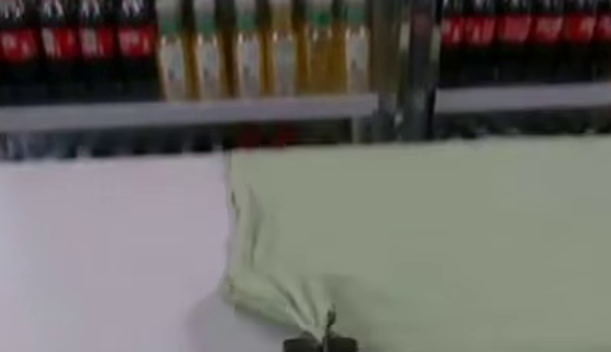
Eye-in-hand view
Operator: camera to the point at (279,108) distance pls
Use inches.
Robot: 41.9 in
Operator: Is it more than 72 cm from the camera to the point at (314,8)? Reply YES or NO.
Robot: YES
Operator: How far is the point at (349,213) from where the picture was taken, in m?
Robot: 0.430 m
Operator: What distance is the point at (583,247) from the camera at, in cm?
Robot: 38.3 cm
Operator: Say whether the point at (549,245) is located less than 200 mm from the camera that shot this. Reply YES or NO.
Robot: NO
